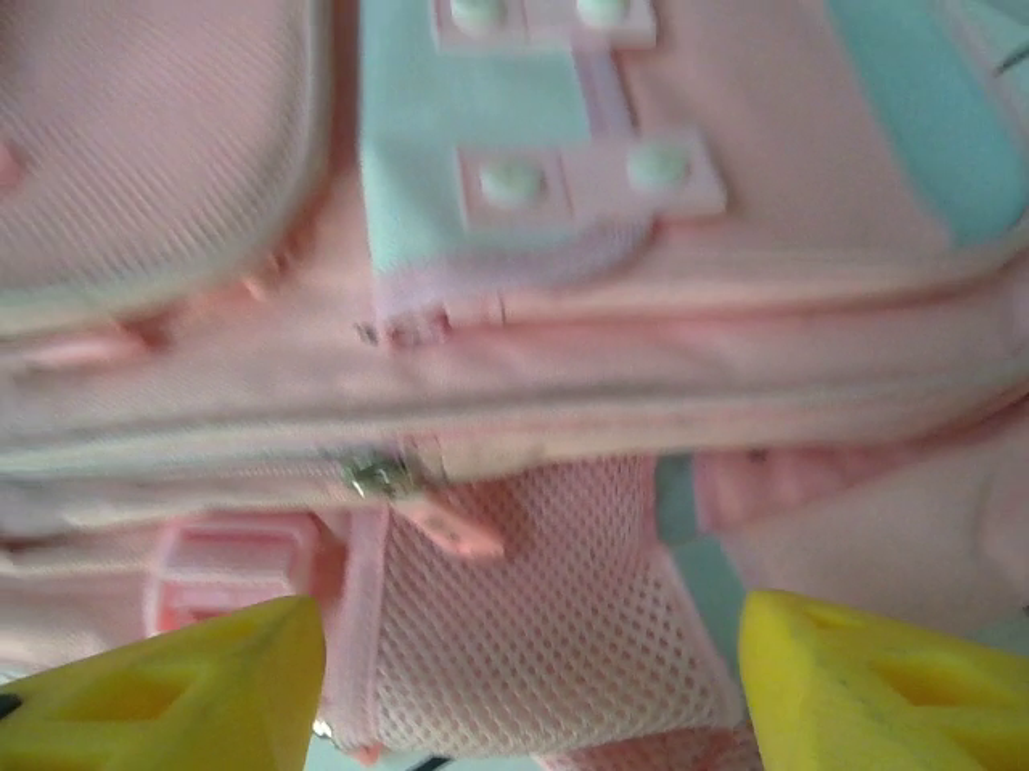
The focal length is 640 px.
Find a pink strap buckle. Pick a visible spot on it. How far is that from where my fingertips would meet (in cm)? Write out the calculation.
Where the fingertips would meet: pixel (528, 626), depth ≈ 9.3 cm
Pink strap buckle: pixel (470, 24), depth ≈ 16.4 cm
Forward = object depth - fingertip depth = 16.4 - 9.3 = 7.1 cm
Right of the fingertips ≈ -1.3 cm
Down from the fingertips ≈ -13.0 cm
Total distance = √(forward² + right² + down²) = √(7.1² + (-1.3)² + (-13.0)²) = 14.9 cm
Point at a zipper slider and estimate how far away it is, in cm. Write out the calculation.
Location: (373, 474)
Opposite edges: (353, 460), (502, 555)
Span in the image = √((502 - 353)² + (555 - 460)²) = 177 px
Actual span ≈ 3.9 cm
Depth = focal length × actual span / span in the image = 640 × 3.9 / 177 = 14.1 cm
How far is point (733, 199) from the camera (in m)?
0.144
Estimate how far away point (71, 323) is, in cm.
13.2
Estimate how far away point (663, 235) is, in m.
0.140
